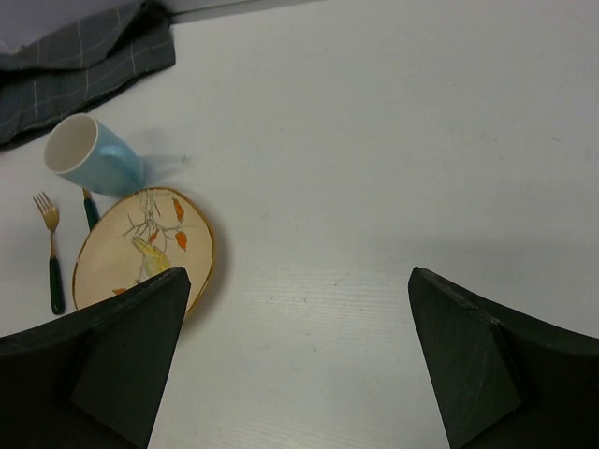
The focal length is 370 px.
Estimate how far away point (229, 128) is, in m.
0.494
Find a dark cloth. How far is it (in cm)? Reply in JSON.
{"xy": [65, 74], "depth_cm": 64.0}
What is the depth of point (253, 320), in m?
0.396
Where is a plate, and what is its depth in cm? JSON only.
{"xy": [154, 231], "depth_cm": 46.6}
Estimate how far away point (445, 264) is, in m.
0.351
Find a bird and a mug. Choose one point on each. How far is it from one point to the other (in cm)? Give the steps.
Bird: pixel (154, 261), depth ~ 45.0 cm
Mug: pixel (98, 158), depth ~ 42.4 cm
Difference across the image ~ 13.4 cm
Depth difference = 45.0 - 42.4 = 2.6 cm
Straight-line distance = sqrt(difference across the image**2 + depth difference**2) = sqrt(13.4**2 + 2.6**2) = 13.6 cm
